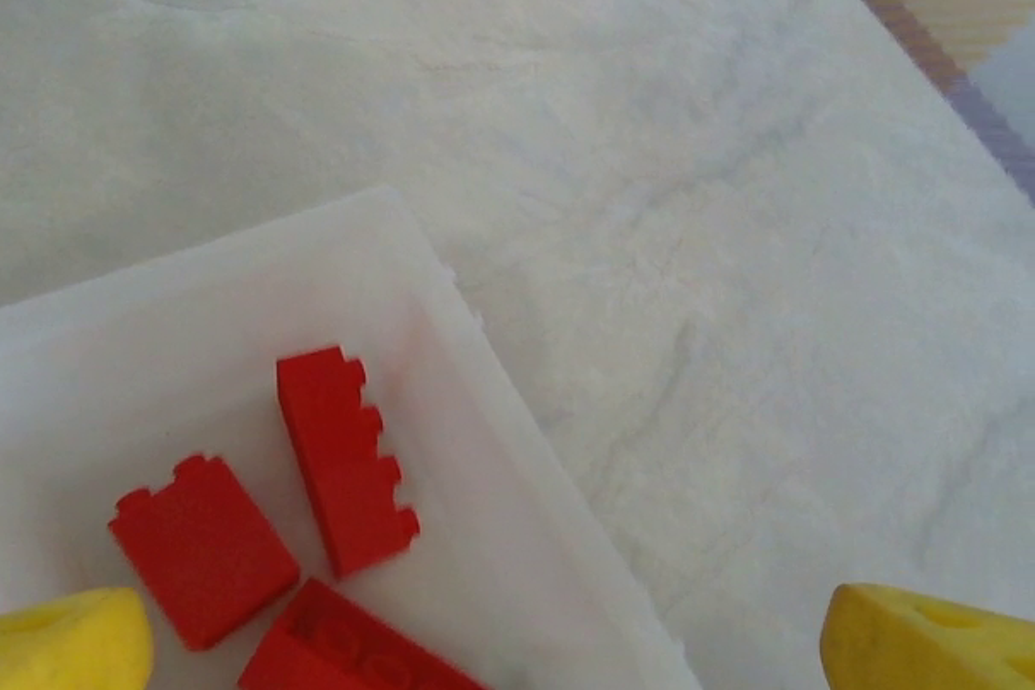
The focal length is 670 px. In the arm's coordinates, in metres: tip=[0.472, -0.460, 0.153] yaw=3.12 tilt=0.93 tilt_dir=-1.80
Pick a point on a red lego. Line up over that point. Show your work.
Red lego: pixel (205, 552)
Spot straight below the gripper: (390, 656)
Gap right in the image ≈ -0.049 m
Gap up in the image ≈ 0.023 m
Image right, in the arm's axes = (cos(yaw), sin(yaw)) = (cos(3.12), sin(3.12)) = (-1.000, 0.022)
Image up, in the arm's axes = (-sin(yaw), cos(yaw)) = (-0.022, -1.000)
Move = gap right × image right + gap up × image up = -0.049 × (-1.000, 0.022) + 0.023 × (-0.022, -1.000) = (0.048, -0.024) m
New position = tip + move = (0.472, -0.460) + (0.048, -0.024) = (0.520, -0.484) m
Distance to move = √(0.048² + (-0.024)²) = 0.054 m
Lined up before the move (within 0.02 m)? 0.054 ≥ 0.02, so no
